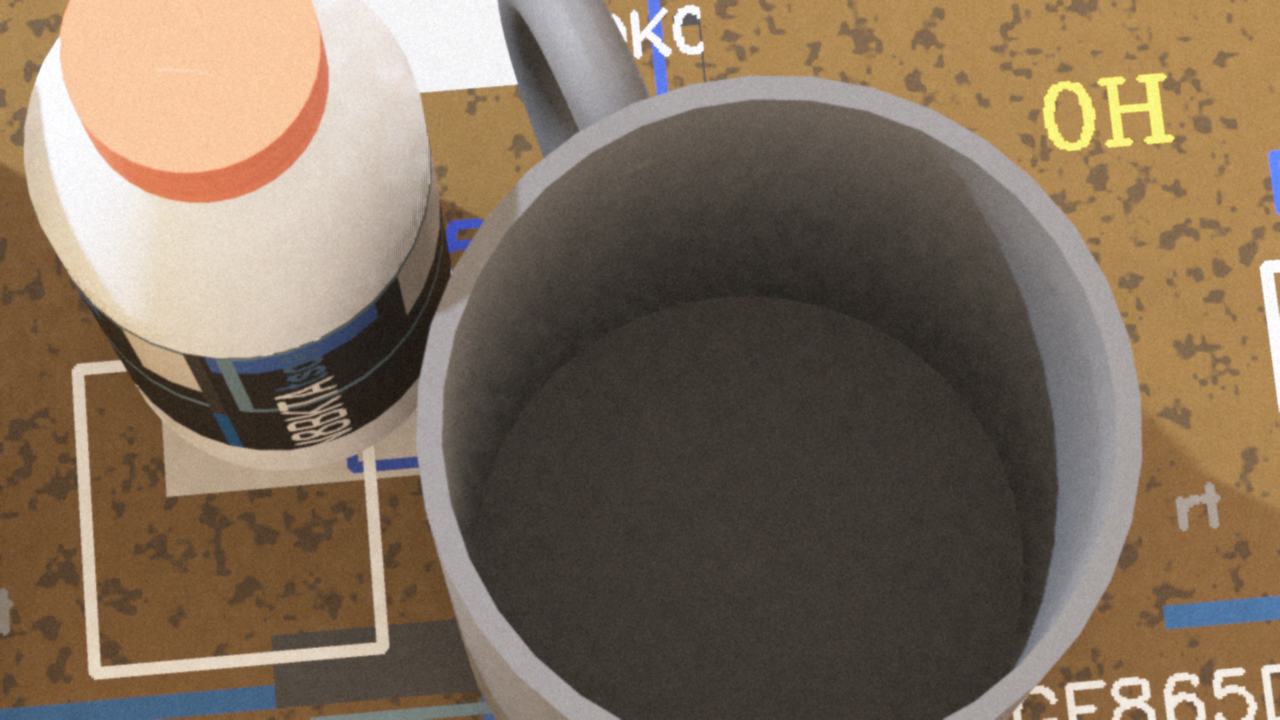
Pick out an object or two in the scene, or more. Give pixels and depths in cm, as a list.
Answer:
- mug (767,405): 52.1 cm

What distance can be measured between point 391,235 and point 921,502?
4.39 inches

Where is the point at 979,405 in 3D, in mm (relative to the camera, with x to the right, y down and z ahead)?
(49, 7, 515)

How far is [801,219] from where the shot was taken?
1.579ft

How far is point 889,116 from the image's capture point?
16.88 inches

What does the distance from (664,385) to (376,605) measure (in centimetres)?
5.3

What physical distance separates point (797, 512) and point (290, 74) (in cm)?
13.8

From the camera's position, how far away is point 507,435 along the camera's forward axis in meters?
0.520

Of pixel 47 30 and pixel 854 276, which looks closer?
pixel 854 276

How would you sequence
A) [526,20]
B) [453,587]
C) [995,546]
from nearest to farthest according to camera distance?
1. [453,587]
2. [526,20]
3. [995,546]

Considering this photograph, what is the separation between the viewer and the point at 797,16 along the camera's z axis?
53.9 centimetres

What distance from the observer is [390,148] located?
0.437 metres

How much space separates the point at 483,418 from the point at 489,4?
0.271ft

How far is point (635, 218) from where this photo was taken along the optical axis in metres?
0.469

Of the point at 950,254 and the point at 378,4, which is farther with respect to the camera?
the point at 378,4

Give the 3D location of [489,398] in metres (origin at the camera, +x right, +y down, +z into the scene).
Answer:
(-0.020, 0.005, 0.482)

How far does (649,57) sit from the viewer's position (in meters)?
0.537

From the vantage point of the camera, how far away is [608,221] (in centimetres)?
46.2
